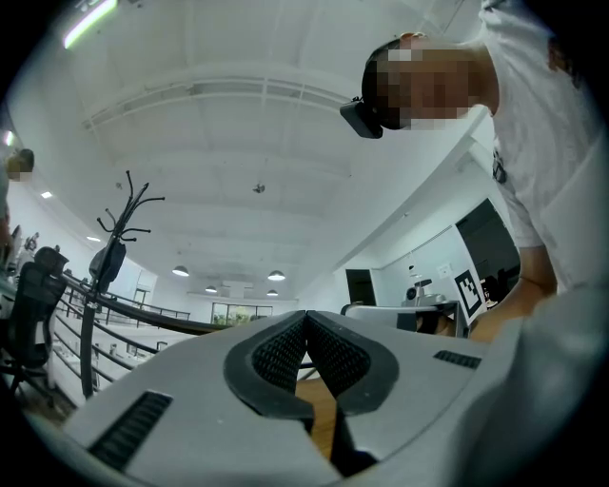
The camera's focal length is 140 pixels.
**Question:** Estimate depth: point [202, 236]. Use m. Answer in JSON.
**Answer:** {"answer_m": 4.889}

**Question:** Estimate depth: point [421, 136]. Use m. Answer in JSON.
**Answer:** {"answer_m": 1.445}

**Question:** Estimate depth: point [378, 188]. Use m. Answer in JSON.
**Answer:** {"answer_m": 2.405}

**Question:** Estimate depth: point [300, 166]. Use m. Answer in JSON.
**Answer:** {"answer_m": 3.071}

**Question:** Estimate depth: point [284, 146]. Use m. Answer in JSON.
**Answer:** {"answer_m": 2.622}

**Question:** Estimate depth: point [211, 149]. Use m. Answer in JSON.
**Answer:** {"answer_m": 2.408}

